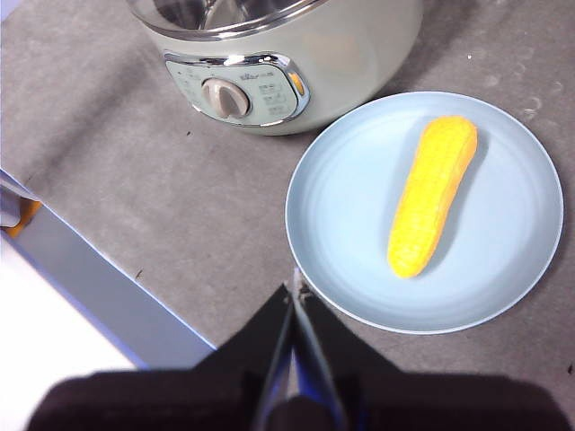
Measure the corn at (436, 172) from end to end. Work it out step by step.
Physical size ≈ 13.0 cm
Opposite edges: (395, 273), (459, 116)
Size in the image = √((459 − 395)² + (273 − 116)²) = 170 px
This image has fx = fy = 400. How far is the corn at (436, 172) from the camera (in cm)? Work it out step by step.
Depth = focal length × physical size / size in the image = 400 × 13.0 / 170 = 30.6 cm
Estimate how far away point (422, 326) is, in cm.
27.9
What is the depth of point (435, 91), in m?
0.37
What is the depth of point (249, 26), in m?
0.28
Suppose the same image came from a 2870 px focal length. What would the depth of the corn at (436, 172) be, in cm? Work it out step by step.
Depth = focal length × physical size / size in the image = 2870 × 13.0 / 170 = 219.5 cm
